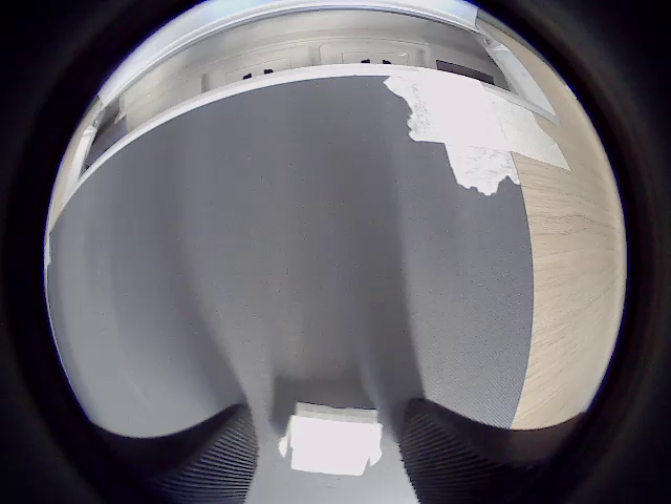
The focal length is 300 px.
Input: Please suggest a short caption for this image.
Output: Gripper above a grey work surface
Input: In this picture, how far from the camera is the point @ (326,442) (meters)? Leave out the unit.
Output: 0.066
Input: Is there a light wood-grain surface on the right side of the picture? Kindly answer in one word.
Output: Yes
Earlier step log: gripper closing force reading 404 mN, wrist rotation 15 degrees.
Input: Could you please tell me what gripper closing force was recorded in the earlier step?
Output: 404 mN
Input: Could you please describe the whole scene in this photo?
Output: A fisheye view looks across a smooth grey surface, with dark ridged gripper fingers at the bottom and a bright white blocky object between them. Torn-edged white pieces lie near the upper right, beside a light wood-grain surface. Pale panels and a white edge run along the top.
